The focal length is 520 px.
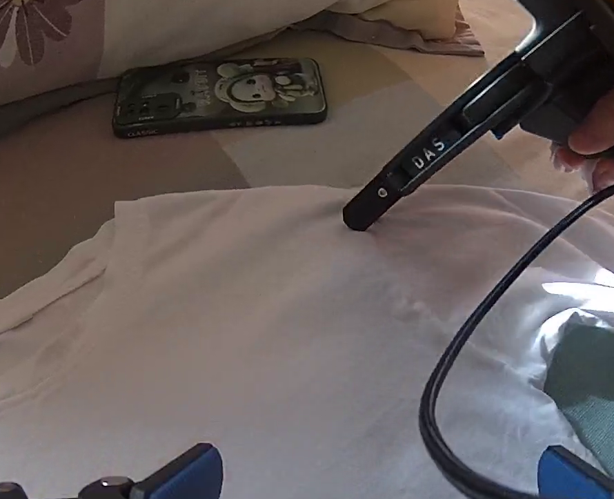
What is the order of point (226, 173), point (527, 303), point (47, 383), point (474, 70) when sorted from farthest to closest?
point (474, 70) → point (226, 173) → point (527, 303) → point (47, 383)

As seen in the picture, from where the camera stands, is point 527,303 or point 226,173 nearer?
point 527,303

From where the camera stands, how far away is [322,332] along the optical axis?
264 millimetres

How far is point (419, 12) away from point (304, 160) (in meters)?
0.202

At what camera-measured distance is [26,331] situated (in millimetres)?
259

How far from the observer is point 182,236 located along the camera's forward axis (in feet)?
0.978

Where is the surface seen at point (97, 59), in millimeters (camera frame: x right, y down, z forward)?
(-163, -149, 353)

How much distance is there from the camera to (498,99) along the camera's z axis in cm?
20.1

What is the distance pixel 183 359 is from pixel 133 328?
35 millimetres

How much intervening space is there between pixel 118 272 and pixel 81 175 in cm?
9.8

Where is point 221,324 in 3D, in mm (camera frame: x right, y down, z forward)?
(-46, 38, 266)

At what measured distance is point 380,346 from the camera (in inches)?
10.20

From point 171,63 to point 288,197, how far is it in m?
0.178

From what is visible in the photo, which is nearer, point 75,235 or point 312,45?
point 75,235

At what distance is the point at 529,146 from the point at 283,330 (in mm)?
245

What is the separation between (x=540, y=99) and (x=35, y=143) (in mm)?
348

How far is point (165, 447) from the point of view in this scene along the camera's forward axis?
0.740ft

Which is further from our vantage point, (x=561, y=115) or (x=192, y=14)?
(x=192, y=14)

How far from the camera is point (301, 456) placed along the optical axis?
225mm

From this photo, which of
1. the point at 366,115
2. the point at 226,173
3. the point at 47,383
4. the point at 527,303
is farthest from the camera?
the point at 366,115

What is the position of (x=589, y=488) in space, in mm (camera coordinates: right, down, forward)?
(64, 54, 95)

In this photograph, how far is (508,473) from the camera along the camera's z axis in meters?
0.218

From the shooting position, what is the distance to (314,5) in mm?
397
